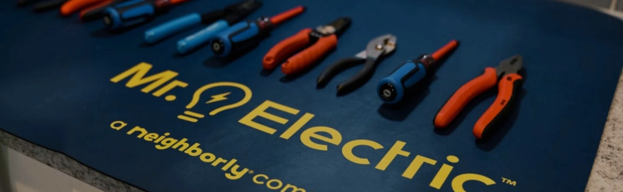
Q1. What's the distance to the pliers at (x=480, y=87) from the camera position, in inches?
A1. 63.9

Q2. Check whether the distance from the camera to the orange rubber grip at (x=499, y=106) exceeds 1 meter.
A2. Yes

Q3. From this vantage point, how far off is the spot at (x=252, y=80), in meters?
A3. 1.722

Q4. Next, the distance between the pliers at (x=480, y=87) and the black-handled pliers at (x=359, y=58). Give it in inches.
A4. 9.7

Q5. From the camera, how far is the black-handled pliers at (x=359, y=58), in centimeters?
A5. 176.5

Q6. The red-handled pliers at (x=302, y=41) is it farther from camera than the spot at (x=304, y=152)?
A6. Yes

